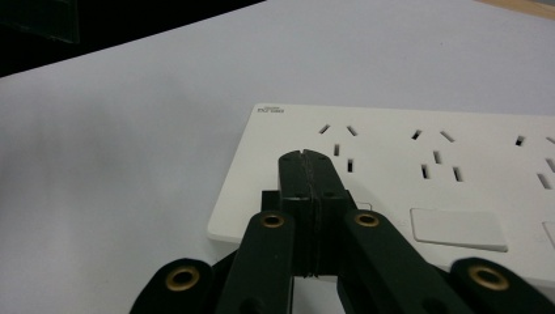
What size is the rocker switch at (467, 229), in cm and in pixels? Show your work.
Actual size ≈ 3.0 cm
Opposite edges: (413, 225), (501, 232)
Apparent size = sqrt((501 - 413)^2 + (232 - 225)^2) = 88 px
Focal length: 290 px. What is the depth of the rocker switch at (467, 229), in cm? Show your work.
Depth = focal length * actual size / apparent size = 290 * 3.0 / 88 = 9.9 cm
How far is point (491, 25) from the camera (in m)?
0.256
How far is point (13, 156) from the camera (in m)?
0.190
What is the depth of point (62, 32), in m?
0.147
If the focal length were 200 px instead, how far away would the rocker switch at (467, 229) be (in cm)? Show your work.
Depth = focal length * actual size / apparent size = 200 * 3.0 / 88 = 6.8 cm
